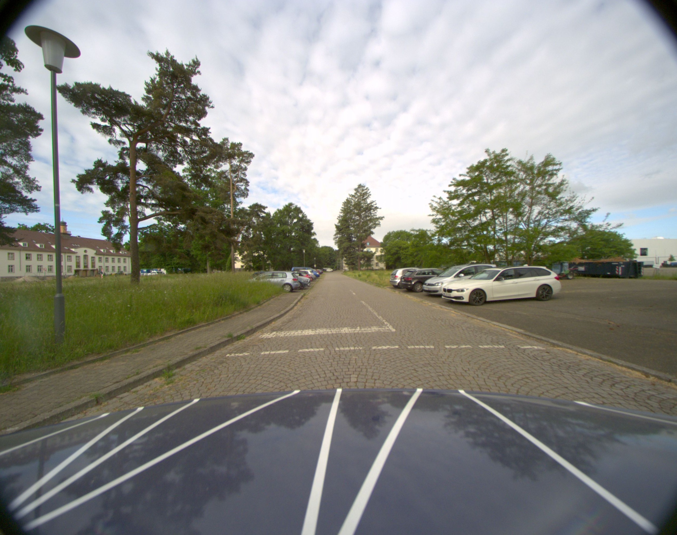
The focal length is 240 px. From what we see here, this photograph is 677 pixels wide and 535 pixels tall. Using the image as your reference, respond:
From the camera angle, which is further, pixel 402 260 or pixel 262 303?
pixel 402 260

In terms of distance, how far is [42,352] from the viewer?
12.5 feet

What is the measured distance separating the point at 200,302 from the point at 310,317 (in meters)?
3.71

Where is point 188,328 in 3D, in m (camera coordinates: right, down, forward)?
(-3.89, 1.50, 6.13)

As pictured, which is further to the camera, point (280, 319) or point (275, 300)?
point (275, 300)

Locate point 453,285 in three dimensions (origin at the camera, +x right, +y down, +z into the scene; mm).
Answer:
(4910, 665, 10242)

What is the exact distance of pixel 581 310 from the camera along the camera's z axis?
26.6ft

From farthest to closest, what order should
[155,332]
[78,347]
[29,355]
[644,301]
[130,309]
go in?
1. [644,301]
2. [130,309]
3. [155,332]
4. [78,347]
5. [29,355]

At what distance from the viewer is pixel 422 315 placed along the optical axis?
825 cm

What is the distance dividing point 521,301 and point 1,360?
13.5 metres

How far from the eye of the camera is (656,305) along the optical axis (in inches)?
321

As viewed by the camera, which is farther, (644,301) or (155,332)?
(644,301)

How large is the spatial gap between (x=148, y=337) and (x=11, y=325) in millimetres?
1998

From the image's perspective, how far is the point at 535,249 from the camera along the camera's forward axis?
19.5m

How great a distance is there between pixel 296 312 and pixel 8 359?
6.84m

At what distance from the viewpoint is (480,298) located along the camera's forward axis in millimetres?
9263

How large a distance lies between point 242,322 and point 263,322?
0.66m

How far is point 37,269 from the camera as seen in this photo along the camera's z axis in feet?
255

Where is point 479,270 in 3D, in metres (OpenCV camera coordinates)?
(7.83, 0.04, 13.30)

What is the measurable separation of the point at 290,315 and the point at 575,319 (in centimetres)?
899

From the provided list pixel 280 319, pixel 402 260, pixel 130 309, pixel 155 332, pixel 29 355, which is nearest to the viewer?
pixel 29 355

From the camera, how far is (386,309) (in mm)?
9625

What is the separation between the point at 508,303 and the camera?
988cm
